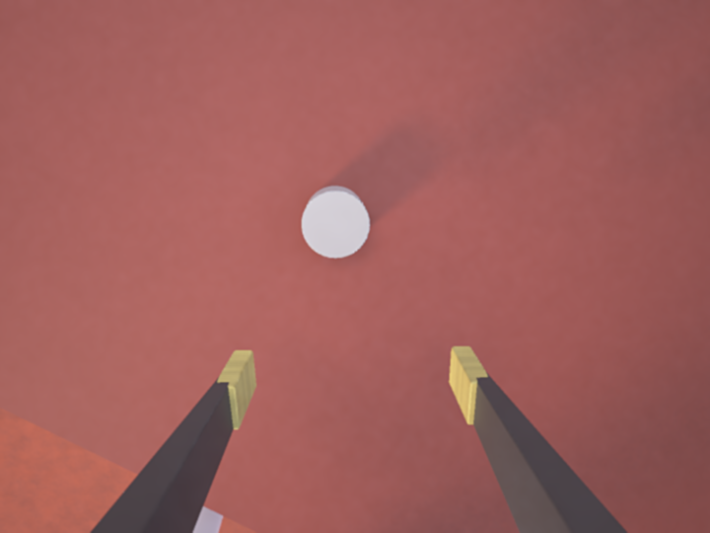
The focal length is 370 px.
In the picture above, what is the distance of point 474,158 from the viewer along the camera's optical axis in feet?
0.670

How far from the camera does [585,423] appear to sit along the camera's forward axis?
264 millimetres

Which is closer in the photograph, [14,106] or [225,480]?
[14,106]

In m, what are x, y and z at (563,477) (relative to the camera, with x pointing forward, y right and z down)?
(0.089, 0.050, 0.050)

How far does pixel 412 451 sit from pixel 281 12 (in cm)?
27.6

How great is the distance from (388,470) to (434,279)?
0.145m

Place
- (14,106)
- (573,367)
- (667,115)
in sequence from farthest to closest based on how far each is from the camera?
(573,367) > (667,115) > (14,106)

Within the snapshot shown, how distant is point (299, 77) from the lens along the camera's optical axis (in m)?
0.187

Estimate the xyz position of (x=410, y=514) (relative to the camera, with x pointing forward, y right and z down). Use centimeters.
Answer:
(28.0, 4.2, 18.6)

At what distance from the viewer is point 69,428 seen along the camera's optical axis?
0.787 ft

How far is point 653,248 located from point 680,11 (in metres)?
0.125

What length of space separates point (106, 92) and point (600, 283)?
295mm

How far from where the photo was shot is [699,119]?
20.5cm

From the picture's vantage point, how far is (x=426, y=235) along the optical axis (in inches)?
8.49

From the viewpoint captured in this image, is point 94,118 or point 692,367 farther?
point 692,367

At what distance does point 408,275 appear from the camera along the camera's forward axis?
22.2 cm

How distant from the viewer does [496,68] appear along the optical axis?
0.628ft
